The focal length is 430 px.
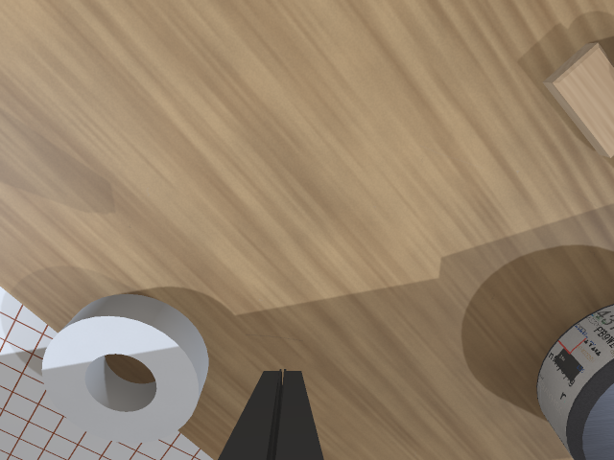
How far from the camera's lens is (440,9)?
0.511ft

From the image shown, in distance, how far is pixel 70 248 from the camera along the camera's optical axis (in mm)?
191

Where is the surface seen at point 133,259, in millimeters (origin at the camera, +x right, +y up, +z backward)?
(-77, -13, -192)

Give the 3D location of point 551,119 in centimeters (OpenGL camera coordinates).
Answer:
(9.5, 4.3, -16.8)

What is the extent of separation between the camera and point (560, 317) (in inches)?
7.84

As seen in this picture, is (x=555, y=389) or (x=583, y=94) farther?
(x=555, y=389)

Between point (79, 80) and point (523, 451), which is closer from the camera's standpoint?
point (79, 80)

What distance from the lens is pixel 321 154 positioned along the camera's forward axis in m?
0.17

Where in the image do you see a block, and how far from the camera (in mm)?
(587, 95), 156 mm

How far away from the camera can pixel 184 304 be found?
0.656ft

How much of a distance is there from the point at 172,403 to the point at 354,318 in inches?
3.62

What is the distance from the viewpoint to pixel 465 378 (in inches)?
8.34

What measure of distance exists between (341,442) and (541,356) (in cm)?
11.0

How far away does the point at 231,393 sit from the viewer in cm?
21.7

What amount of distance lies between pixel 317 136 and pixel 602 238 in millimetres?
130

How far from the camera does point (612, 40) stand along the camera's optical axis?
0.16 metres

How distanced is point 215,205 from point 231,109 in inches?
1.59

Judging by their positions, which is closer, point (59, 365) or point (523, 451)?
point (59, 365)
